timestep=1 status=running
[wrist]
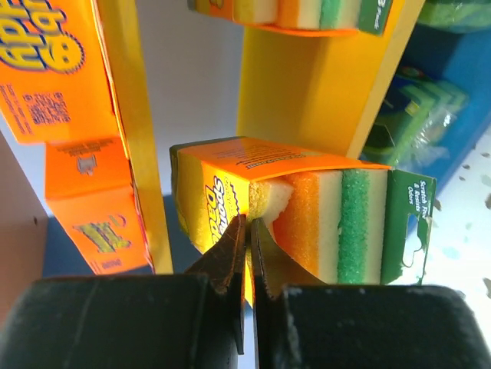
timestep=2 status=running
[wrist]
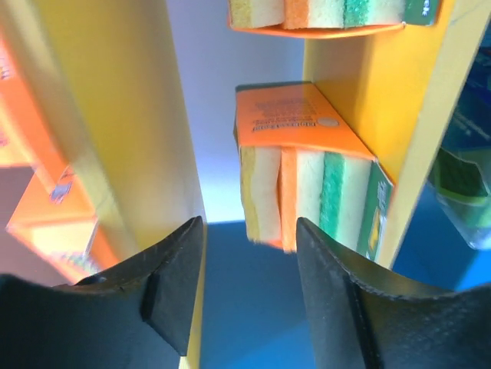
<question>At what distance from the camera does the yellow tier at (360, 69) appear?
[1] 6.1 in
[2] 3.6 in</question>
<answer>[1] 6.1 in</answer>
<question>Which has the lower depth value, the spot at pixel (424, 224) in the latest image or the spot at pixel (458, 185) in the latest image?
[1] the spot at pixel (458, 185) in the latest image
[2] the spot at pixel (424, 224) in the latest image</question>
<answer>[1] the spot at pixel (458, 185) in the latest image</answer>
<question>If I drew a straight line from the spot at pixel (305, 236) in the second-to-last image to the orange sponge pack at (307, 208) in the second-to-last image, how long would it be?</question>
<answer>0.6 in</answer>
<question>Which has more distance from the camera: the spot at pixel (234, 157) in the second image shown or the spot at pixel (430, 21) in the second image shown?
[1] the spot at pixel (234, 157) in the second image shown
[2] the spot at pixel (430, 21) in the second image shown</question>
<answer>[1] the spot at pixel (234, 157) in the second image shown</answer>
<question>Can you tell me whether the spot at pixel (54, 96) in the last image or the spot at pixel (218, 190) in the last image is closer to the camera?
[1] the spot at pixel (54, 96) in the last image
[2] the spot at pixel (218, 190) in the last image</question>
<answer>[1] the spot at pixel (54, 96) in the last image</answer>
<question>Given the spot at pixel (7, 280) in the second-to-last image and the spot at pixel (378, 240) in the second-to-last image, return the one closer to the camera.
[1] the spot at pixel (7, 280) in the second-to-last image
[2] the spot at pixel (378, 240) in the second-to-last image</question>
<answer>[2] the spot at pixel (378, 240) in the second-to-last image</answer>
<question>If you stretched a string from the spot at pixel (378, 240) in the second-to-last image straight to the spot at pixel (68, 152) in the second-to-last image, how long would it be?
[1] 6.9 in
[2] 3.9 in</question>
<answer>[1] 6.9 in</answer>
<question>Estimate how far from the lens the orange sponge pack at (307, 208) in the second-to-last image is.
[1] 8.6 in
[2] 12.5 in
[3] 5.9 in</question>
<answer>[3] 5.9 in</answer>
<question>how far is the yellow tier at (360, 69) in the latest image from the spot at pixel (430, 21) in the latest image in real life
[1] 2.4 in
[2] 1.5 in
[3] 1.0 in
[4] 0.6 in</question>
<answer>[1] 2.4 in</answer>
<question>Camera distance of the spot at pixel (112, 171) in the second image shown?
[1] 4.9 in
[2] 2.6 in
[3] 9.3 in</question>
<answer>[1] 4.9 in</answer>
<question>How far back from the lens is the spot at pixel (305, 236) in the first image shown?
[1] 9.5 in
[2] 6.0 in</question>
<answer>[2] 6.0 in</answer>
